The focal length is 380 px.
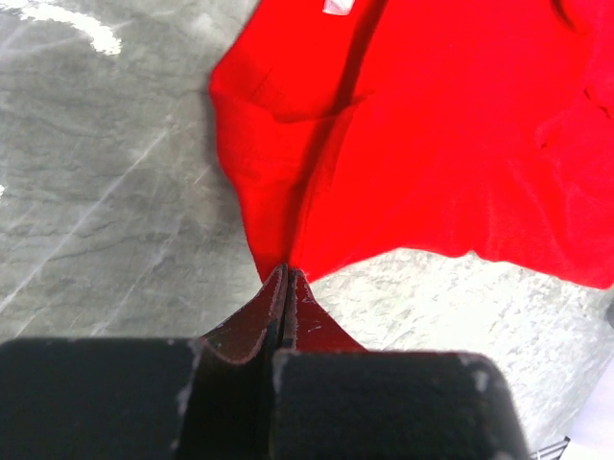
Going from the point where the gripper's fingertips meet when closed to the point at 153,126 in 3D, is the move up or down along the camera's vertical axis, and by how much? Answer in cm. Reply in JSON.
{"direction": "up", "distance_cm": 6.1}

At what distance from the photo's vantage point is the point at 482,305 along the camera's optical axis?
0.36 metres

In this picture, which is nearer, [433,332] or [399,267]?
[399,267]

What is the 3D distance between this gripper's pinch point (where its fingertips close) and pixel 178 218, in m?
0.06

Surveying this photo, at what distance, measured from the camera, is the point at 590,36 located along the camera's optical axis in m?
0.27

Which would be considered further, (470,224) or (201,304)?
(470,224)

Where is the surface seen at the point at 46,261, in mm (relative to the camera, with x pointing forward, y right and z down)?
(149, -104, 12)

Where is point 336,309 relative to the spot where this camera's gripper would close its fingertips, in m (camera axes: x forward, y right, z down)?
(0.102, 0.026, 0.034)

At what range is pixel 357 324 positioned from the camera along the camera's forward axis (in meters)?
0.27

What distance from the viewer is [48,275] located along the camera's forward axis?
151mm

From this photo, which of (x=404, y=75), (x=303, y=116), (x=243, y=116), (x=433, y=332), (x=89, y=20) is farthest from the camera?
(x=433, y=332)

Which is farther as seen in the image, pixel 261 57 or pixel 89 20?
pixel 261 57

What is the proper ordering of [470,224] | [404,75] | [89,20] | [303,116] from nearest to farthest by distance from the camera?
[89,20], [303,116], [404,75], [470,224]

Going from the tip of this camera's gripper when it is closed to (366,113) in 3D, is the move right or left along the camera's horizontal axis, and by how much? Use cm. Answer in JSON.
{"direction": "right", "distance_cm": 3.8}

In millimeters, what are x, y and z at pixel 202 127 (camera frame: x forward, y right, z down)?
(162, -45, -45)

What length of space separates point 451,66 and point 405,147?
0.06 metres

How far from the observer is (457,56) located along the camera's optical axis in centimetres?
22.0

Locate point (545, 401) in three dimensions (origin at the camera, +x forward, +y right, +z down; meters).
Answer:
(0.615, 0.397, 0.280)

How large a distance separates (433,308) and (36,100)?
0.30m

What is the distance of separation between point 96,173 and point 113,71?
39 millimetres

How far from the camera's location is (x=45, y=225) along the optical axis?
0.472 ft

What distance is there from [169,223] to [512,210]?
0.885ft

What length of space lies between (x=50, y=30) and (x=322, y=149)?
115mm

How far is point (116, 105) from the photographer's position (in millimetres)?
142

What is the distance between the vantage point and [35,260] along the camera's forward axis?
5.77 inches

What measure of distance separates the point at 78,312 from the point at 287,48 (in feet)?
0.49

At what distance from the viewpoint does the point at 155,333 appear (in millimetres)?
187
